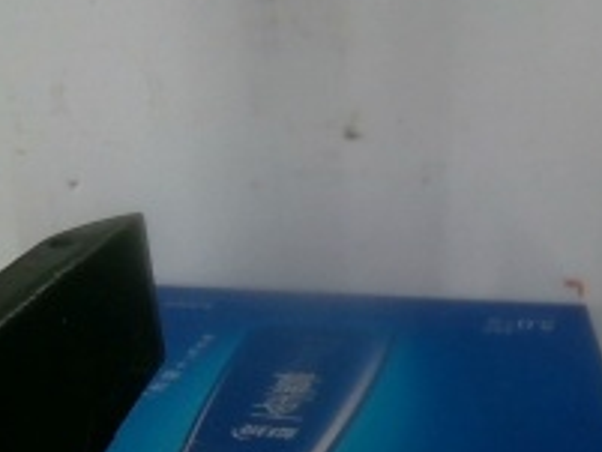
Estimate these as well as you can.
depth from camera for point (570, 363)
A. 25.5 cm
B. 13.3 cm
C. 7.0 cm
A.
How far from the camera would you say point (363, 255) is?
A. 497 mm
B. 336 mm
B.
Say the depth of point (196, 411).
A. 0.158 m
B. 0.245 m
B.
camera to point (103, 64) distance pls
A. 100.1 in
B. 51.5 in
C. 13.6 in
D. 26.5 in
C.
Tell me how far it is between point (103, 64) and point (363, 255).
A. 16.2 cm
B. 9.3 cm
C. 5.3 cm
A.
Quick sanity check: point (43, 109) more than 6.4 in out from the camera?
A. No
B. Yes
B.
